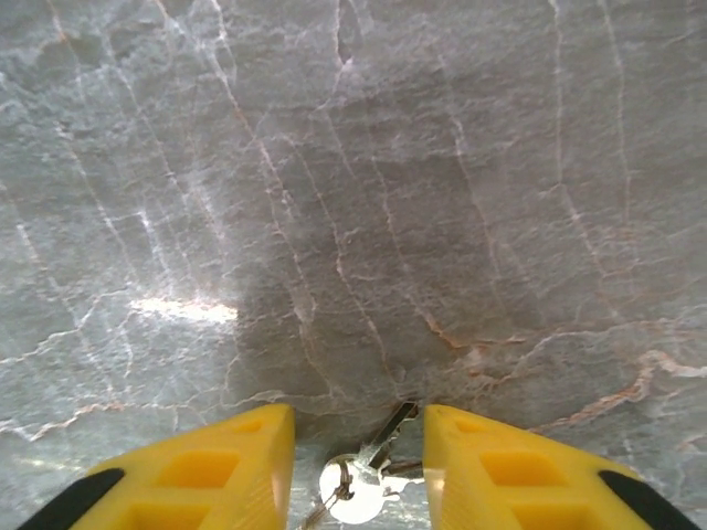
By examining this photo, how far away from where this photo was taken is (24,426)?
102 millimetres

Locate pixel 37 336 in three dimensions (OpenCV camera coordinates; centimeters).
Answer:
(-7.1, 1.6, 9.4)

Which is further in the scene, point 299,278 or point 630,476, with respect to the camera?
point 299,278

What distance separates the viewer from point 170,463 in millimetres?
67

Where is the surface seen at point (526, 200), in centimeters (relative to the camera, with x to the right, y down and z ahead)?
(3.0, -1.1, 7.7)

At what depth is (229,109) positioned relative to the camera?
0.077m

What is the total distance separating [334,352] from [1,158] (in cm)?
7.6

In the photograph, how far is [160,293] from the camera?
0.088 m

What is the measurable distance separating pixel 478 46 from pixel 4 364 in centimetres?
11.9

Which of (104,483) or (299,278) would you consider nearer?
(104,483)

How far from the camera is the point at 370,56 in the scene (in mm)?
72

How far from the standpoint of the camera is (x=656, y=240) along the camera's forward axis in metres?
0.077

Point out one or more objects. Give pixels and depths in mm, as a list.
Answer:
- silvery key (360, 502): 97 mm

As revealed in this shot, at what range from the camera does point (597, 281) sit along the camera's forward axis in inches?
3.13

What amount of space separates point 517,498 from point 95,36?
10.0 cm

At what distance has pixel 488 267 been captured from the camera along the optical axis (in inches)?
3.18
